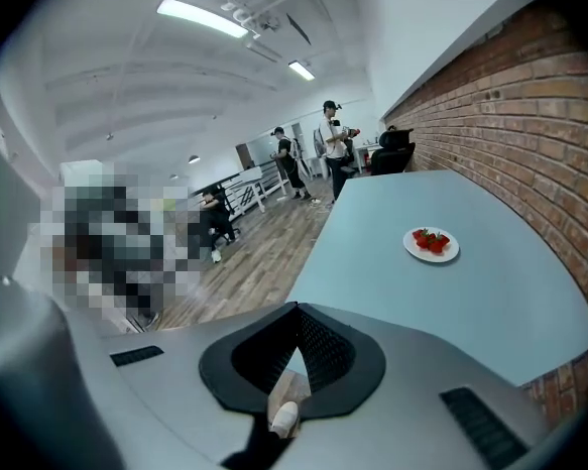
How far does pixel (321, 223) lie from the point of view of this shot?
Around 222 cm.
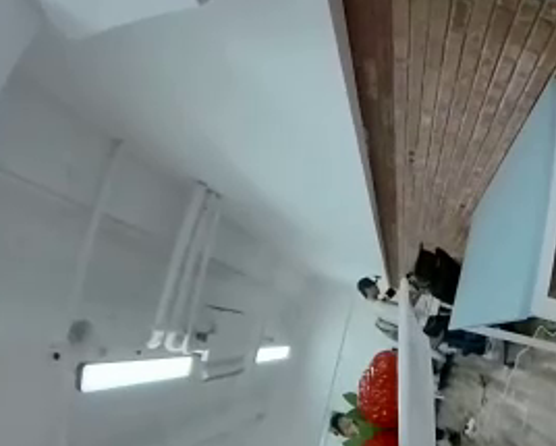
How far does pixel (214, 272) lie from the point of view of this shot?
Around 337 cm.
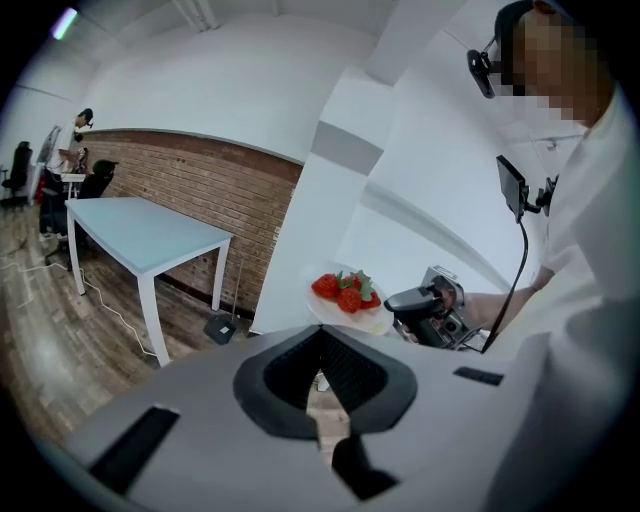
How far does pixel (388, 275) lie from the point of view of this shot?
Around 132 cm.
